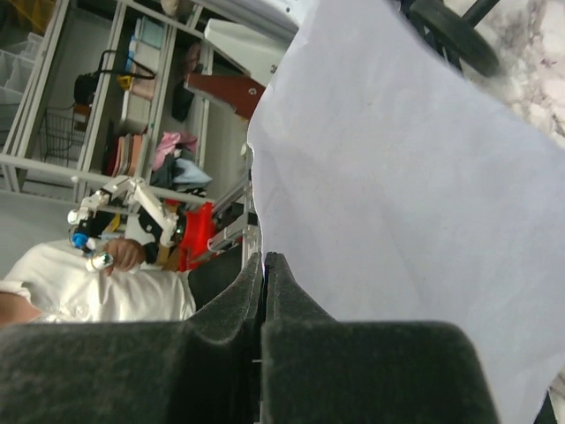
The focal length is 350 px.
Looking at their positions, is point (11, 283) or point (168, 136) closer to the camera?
point (11, 283)

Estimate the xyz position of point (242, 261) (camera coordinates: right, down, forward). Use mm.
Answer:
(-108, 117, 872)

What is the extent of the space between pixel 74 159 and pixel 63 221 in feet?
1.454

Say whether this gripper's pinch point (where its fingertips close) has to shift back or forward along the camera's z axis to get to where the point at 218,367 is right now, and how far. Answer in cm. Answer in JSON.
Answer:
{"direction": "back", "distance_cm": 10.2}

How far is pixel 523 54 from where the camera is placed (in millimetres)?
348

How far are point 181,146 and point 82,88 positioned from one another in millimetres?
683

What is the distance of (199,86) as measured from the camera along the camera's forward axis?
34.37 inches

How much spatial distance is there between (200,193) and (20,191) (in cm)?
106.9

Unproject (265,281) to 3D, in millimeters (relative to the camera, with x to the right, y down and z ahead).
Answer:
(-6, 21, 110)

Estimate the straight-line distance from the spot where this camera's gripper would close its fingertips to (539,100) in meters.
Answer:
0.332

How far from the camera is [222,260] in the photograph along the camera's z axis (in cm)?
106.3

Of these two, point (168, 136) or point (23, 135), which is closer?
point (23, 135)

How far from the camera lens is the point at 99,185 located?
6.375ft

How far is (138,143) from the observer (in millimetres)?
2070

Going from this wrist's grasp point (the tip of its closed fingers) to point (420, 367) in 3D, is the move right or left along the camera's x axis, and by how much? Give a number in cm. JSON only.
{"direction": "right", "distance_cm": 1.8}

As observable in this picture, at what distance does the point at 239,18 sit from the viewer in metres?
0.714

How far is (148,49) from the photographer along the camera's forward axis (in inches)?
93.06

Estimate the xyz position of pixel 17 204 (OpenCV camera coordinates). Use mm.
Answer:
(-1639, -62, 2089)

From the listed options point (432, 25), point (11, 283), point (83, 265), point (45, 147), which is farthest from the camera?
point (45, 147)

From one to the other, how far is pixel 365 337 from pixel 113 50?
2.665 m

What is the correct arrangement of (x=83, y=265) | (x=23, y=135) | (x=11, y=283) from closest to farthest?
(x=11, y=283) < (x=83, y=265) < (x=23, y=135)

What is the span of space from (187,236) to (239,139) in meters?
1.965

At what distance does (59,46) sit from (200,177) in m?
1.192

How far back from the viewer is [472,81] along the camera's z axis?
1.291 ft

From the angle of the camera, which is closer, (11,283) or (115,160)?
(11,283)

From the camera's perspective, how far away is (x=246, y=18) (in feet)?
2.340

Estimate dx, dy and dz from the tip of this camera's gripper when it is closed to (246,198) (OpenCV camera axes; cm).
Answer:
(-9.4, -6.1, 74.8)
